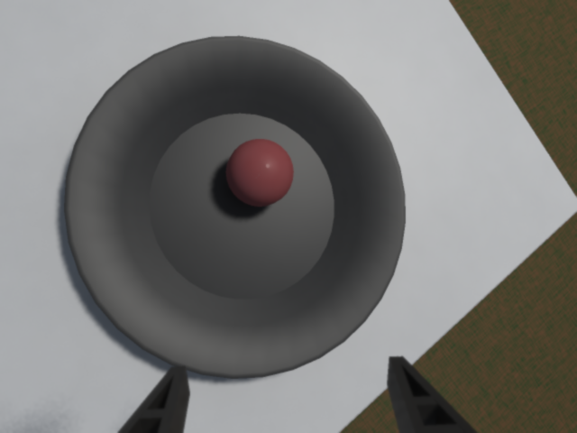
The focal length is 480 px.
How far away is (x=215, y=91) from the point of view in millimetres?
317

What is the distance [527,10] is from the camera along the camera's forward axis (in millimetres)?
1186

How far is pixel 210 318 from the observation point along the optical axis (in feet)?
0.99

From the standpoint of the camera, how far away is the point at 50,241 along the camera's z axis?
11.42 inches

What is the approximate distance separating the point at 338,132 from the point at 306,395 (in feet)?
0.60

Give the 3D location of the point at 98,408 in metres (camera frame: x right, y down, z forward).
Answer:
(-0.115, 0.116, 0.288)

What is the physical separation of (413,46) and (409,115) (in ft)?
0.18

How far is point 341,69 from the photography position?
1.161 feet

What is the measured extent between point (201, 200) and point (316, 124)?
0.318 ft

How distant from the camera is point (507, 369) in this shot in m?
1.07

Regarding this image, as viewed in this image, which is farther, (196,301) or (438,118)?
(438,118)

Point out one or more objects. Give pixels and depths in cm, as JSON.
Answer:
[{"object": "plate", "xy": [215, 247], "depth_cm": 31.2}, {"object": "ball", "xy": [260, 172], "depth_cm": 28.1}]

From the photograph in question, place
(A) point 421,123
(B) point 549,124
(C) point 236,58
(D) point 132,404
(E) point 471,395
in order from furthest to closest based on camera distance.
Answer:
(B) point 549,124 > (E) point 471,395 > (A) point 421,123 > (C) point 236,58 > (D) point 132,404

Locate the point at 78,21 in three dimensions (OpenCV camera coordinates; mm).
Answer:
(-135, -126, 308)

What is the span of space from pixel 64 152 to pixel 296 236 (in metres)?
0.16

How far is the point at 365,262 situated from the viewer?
1.076 feet

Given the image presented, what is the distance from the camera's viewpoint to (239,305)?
311mm

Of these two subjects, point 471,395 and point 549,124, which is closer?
point 471,395
